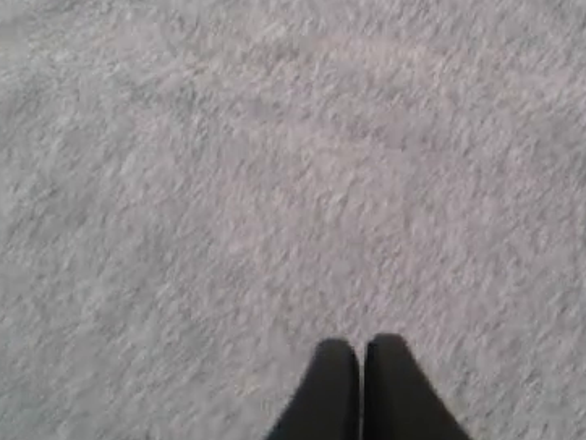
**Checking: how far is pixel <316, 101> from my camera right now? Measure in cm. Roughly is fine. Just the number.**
28

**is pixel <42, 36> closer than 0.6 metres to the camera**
Yes

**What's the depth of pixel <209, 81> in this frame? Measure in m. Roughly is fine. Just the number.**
0.29

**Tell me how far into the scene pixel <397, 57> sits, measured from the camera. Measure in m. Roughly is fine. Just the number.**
0.28

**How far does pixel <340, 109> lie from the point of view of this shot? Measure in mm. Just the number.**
278

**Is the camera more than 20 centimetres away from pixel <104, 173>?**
Yes

